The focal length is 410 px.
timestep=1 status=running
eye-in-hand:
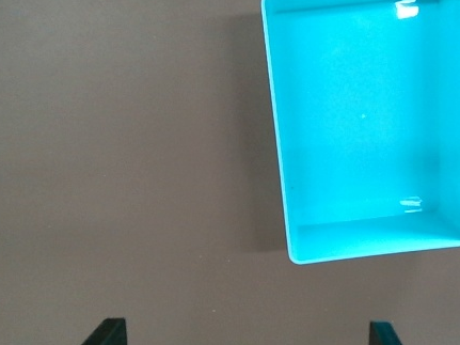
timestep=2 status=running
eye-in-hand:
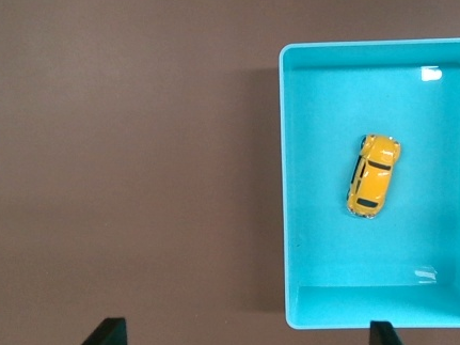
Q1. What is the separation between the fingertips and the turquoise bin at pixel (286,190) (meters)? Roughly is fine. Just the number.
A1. 0.29

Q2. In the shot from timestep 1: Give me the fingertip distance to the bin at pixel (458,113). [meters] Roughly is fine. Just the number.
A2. 0.45

